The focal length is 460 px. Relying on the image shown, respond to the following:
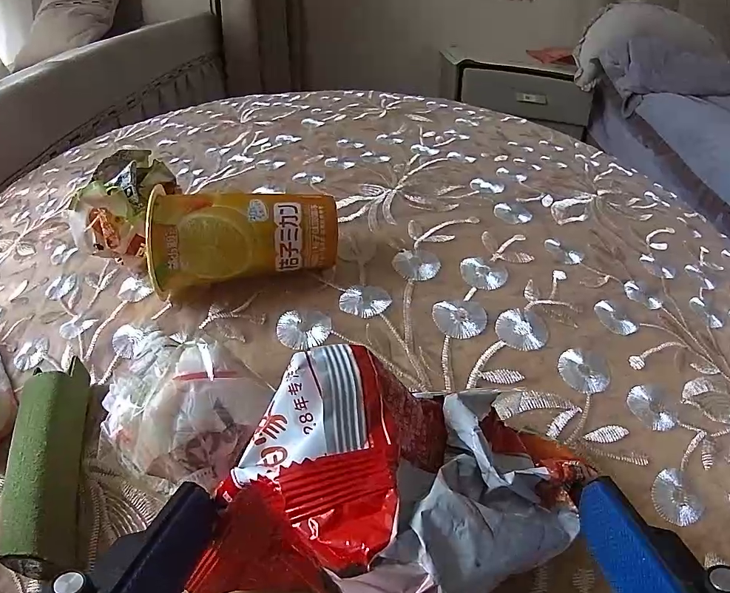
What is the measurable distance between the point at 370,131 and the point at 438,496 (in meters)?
0.361

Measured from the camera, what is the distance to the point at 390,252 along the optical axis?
0.237 metres

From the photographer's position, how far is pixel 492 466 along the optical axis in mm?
105

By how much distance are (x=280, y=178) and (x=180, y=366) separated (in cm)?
21.6

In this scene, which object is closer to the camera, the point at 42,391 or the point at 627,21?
the point at 42,391

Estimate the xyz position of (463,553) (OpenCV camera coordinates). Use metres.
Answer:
(0.021, 0.054, 0.084)

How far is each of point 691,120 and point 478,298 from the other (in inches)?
43.47

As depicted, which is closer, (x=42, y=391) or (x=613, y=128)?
(x=42, y=391)

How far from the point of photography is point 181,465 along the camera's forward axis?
118mm

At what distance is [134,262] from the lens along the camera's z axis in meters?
0.228

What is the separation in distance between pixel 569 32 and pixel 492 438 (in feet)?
6.129

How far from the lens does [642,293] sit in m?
0.213

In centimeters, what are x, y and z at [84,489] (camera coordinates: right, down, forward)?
(-10.6, 6.6, 13.4)

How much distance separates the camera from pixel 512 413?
157 mm

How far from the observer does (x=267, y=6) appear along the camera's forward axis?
114.6cm

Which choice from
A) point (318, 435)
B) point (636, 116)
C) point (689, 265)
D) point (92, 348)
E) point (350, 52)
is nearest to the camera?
point (318, 435)

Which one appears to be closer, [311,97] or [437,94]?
[311,97]

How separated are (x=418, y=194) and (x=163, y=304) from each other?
0.171 meters

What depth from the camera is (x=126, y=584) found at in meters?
0.061

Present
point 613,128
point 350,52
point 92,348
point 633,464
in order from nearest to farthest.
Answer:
point 633,464, point 92,348, point 613,128, point 350,52

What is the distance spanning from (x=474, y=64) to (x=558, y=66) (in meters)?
0.312

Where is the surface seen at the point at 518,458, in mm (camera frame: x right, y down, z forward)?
(41, 43, 112)

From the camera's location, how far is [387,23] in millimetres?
1485
